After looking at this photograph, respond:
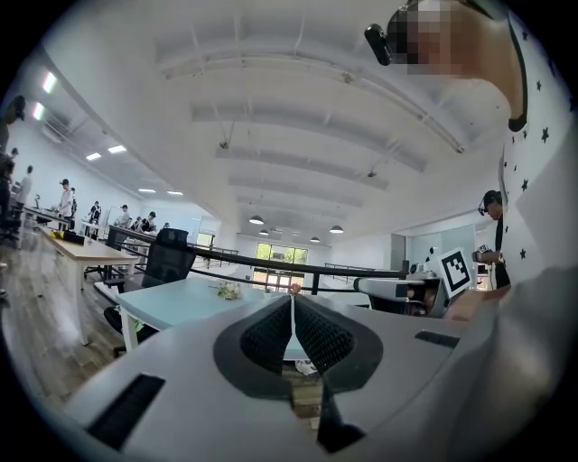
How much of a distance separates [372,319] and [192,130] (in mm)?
3829

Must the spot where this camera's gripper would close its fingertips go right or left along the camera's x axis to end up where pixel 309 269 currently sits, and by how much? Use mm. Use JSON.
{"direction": "right", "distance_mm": 183}

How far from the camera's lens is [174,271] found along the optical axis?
37.68 inches

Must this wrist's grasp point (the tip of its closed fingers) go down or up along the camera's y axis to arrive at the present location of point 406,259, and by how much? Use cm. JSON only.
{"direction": "down", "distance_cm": 108.3}

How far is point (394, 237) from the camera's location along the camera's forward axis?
169.27 inches

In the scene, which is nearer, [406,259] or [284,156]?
[284,156]

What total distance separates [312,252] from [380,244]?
3040 millimetres

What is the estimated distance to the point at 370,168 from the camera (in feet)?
11.056

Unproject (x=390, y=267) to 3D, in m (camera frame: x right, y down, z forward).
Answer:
(3.442, 1.310, 3.988)

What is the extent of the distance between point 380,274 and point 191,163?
13.674 feet

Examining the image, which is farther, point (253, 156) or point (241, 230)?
point (241, 230)

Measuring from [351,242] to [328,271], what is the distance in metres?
5.380

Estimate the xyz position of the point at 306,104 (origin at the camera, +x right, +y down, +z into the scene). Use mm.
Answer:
(296, -2260, 1939)

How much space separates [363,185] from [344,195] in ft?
2.881

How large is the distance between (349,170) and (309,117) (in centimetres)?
208.1

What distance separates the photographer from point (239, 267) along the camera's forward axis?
7.265 meters

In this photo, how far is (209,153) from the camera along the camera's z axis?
3219 millimetres

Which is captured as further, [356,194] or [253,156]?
[356,194]

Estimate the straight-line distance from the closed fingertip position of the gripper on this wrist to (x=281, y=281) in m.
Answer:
7.776

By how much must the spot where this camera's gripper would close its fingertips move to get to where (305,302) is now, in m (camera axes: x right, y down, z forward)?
(0.004, 0.003, -0.013)

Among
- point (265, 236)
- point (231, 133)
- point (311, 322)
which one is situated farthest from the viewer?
point (265, 236)

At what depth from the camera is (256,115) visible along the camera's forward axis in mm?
2191

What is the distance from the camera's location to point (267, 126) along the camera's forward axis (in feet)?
8.351

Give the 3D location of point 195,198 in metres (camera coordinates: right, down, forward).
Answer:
(-2.595, -0.840, 3.272)

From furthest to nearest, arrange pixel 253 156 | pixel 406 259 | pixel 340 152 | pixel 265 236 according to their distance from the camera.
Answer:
pixel 265 236 > pixel 406 259 > pixel 253 156 > pixel 340 152

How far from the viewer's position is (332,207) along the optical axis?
5738 millimetres

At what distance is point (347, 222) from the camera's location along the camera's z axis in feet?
20.709
